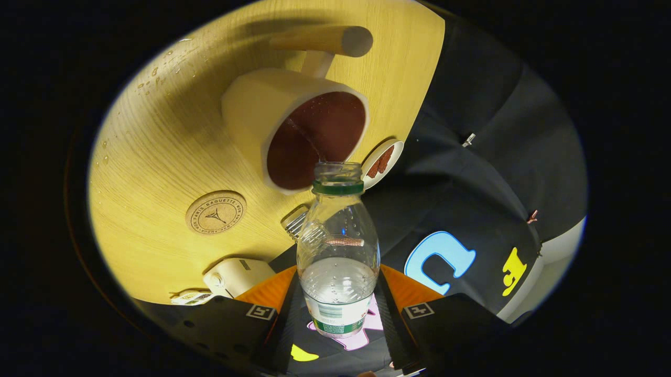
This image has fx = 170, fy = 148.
Input: Tell me the distance between the camera and the small white dish at pixel (382, 162). Give it in millimeters.
Output: 511 millimeters.
Input: How far is the round cork coaster at pixel (215, 212) from me, looking through this camera, in millimeters?
Output: 194 millimeters.
Input: What's the depth of the point at (203, 164) in this frame, in millimeters?
Output: 140 millimeters.
Input: Which is the more distant of the point at (195, 235) and the point at (438, 117)?
Output: The point at (438, 117).
Input: please estimate depth for the point at (237, 234)
Give it in millimeters.
Output: 265 millimeters.
Input: How far is the point at (234, 232) from where the picture was taken, in millimeters?
Output: 256 millimeters.
Input: So is the point at (436, 226) further from the camera than 1000 millimeters, would you say? True or false?
Output: False.
Input: Guess how far the point at (256, 218) is from the lens. Give it in millimeters.
Output: 286 millimeters.
